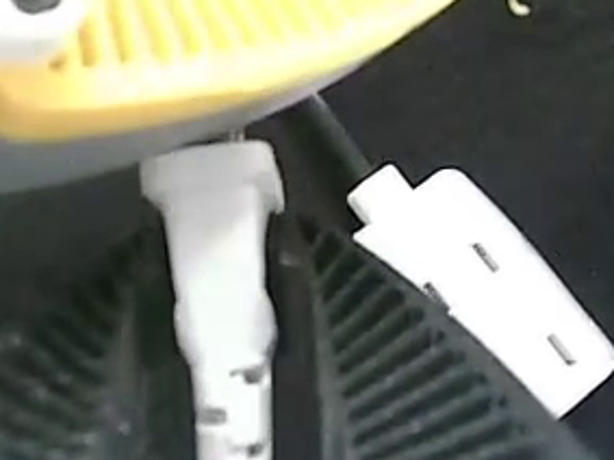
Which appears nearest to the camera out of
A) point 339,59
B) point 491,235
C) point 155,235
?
point 339,59

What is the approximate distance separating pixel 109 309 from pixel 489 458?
42 millimetres

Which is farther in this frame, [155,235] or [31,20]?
[155,235]

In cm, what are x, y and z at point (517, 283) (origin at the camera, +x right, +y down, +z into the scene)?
(4.0, 1.0, 18.9)

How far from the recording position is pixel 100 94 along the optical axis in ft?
0.253

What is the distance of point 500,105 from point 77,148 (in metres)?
0.147

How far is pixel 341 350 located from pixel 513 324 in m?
0.089

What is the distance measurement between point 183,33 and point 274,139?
4.85 inches

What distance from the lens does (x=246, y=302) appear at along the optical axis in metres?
0.116

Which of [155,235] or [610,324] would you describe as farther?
[610,324]

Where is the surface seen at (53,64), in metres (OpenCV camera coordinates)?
(-0.020, -0.013, 0.076)

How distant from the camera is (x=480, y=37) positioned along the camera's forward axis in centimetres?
21.5

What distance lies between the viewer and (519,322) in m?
0.187

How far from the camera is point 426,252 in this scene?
0.189 metres

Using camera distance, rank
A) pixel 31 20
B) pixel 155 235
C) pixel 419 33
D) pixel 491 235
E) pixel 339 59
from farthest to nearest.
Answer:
pixel 419 33 → pixel 491 235 → pixel 155 235 → pixel 339 59 → pixel 31 20

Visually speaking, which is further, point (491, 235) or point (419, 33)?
point (419, 33)

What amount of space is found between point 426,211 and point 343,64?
9.8 cm

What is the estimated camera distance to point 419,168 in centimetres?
20.9

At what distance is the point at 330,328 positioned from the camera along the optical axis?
0.354 ft

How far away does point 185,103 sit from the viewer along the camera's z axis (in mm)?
83

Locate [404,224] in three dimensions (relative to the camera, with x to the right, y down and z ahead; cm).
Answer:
(1.9, -0.1, 19.1)

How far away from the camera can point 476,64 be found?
21.4 centimetres

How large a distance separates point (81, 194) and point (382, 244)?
0.208ft
